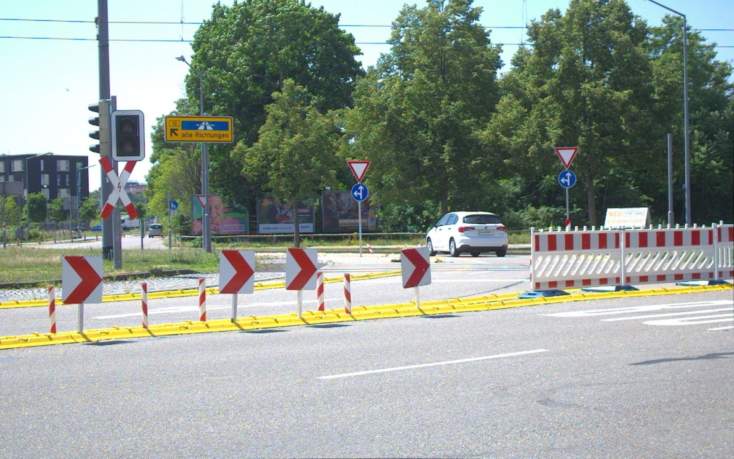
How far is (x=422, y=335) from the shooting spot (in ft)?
47.5

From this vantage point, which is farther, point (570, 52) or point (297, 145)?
point (297, 145)

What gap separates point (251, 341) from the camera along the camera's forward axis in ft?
46.1

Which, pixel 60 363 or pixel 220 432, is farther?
pixel 60 363

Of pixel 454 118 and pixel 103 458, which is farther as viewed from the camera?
pixel 454 118

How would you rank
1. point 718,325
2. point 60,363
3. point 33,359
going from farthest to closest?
point 718,325, point 33,359, point 60,363

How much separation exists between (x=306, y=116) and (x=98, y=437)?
6185cm

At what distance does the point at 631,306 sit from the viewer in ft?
61.0

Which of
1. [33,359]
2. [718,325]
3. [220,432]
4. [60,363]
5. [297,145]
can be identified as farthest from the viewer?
[297,145]

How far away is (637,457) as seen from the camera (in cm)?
771

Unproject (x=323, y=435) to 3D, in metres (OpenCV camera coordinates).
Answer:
(-0.27, 1.36, 8.49)

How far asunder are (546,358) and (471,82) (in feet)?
179

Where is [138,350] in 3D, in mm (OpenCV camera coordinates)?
(-2271, 1249, 13150)

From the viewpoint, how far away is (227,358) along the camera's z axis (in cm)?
1239

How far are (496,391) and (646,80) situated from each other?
46.6 meters

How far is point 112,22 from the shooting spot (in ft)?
113

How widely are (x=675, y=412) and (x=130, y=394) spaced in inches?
161

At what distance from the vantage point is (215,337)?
1512 cm

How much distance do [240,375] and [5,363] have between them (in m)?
2.36

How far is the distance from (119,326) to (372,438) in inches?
308

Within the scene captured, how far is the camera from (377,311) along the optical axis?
55.8 ft

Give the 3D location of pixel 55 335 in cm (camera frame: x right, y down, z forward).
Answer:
(-326, 116, 1382)

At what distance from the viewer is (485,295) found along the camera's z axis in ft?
68.3
